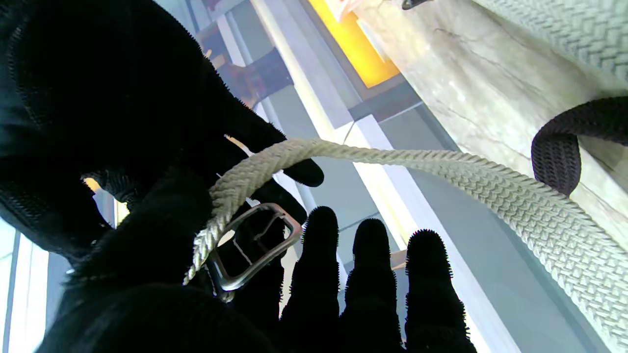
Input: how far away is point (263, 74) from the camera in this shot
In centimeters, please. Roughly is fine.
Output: 58 cm
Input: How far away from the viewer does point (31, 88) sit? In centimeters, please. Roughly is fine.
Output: 9 cm
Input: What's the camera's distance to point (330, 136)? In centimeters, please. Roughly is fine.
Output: 48 cm
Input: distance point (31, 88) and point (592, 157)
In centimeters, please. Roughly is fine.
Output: 31 cm
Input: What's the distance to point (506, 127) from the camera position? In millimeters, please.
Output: 266 mm
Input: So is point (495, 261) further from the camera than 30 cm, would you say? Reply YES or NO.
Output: YES
